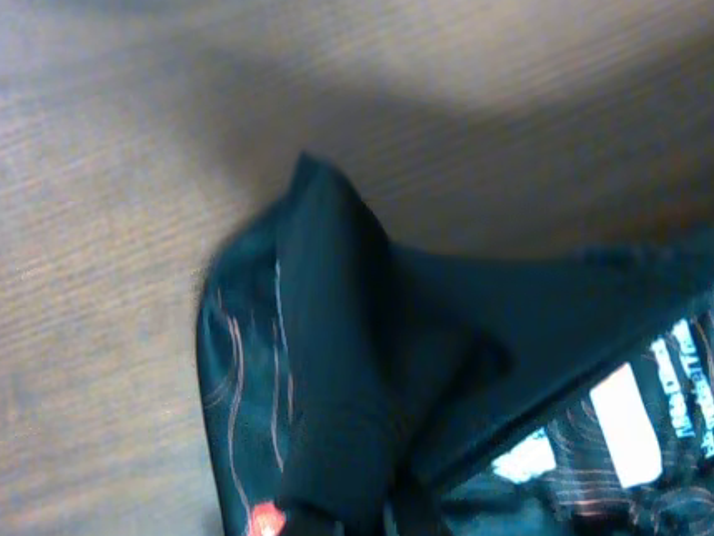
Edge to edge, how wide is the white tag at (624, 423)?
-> 2.6 centimeters
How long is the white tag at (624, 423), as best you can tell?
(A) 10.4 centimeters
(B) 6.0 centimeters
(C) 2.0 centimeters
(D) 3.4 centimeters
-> B
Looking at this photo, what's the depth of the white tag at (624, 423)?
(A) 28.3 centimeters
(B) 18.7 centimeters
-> A
